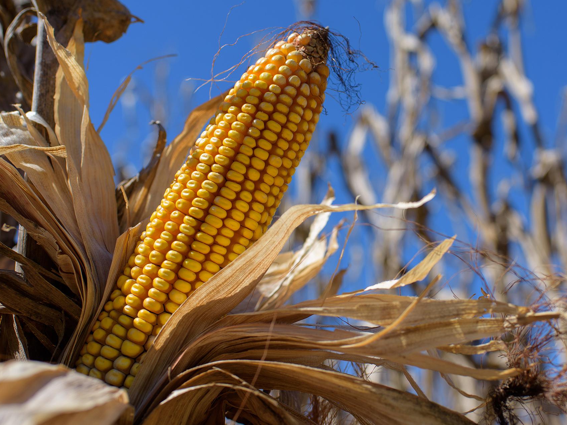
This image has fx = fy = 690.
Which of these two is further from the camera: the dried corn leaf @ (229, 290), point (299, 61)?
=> Point (299, 61) is further away.
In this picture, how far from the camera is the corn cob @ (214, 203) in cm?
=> The depth is 30.6 cm.
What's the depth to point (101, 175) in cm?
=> Roughly 34.2 cm.
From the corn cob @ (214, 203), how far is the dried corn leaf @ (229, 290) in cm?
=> About 4.6 cm apart.
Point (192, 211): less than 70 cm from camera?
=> yes
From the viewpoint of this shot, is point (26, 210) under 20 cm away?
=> no
